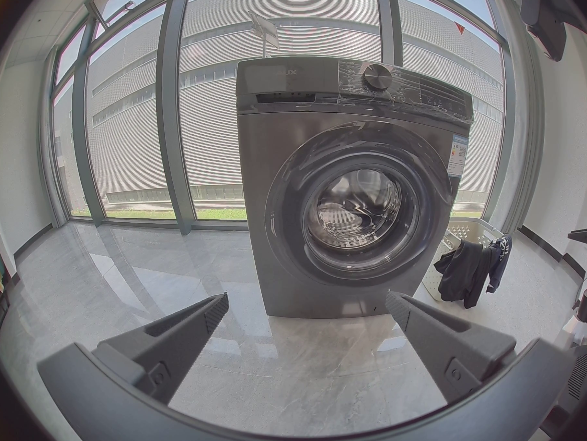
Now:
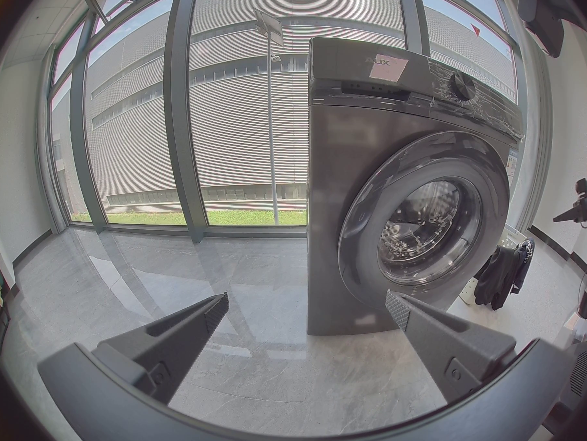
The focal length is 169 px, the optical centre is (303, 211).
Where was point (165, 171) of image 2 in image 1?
[161, 169]
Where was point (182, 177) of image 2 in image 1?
[172, 176]
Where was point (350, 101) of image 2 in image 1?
[267, 109]
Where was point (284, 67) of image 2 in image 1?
hidden
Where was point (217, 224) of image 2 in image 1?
[204, 218]
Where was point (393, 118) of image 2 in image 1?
[303, 118]
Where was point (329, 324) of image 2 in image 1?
[283, 306]
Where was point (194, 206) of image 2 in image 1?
[183, 203]
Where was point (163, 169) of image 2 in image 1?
[160, 167]
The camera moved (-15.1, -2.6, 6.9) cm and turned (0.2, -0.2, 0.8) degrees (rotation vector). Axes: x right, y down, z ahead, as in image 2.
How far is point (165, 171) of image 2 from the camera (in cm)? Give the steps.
Same point in image 1: (161, 169)
Lens distortion: too large to triangulate
Depth ≈ 101.1 cm
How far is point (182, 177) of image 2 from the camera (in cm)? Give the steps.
Same point in image 1: (172, 176)
Lens distortion: too large to triangulate
Depth ≈ 91.2 cm
